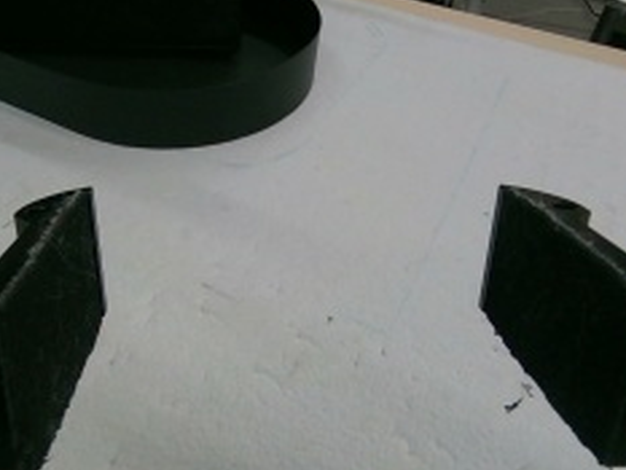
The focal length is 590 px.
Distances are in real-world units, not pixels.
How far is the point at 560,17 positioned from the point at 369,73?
1.948m

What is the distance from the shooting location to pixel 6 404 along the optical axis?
0.230 feet

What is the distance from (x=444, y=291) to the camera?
8.48 inches

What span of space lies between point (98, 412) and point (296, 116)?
17.7cm

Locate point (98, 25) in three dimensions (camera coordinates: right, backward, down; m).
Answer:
(-0.117, -0.310, -0.114)

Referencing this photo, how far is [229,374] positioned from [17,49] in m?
0.244

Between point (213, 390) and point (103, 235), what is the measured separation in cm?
8.2

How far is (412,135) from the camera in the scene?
288 millimetres

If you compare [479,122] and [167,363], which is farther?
[479,122]

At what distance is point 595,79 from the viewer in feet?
1.136

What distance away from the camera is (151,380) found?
0.570 ft

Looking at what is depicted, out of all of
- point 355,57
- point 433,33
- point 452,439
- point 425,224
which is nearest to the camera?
point 452,439

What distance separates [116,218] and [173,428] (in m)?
0.095

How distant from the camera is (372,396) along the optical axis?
17.9cm

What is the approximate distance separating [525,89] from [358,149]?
0.376 ft

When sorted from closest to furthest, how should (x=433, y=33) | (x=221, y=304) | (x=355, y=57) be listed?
(x=221, y=304)
(x=355, y=57)
(x=433, y=33)

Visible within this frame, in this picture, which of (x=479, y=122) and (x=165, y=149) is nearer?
(x=165, y=149)

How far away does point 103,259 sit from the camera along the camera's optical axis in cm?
20.8

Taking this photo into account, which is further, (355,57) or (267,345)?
(355,57)

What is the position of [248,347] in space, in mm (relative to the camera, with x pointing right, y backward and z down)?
(-21, -187, 37)

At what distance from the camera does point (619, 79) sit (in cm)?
34.9

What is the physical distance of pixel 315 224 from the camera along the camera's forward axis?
0.768 ft

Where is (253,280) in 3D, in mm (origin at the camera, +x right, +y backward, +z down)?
(-22, -209, 17)
